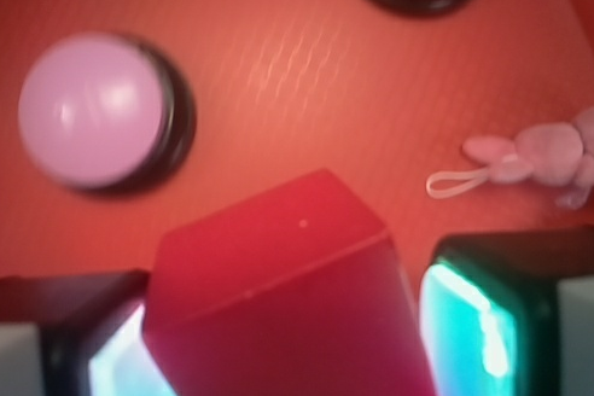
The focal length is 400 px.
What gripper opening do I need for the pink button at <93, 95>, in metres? ~0.072 m
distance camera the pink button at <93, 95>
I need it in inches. ~7.3 in
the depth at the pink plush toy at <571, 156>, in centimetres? ~19.1 cm
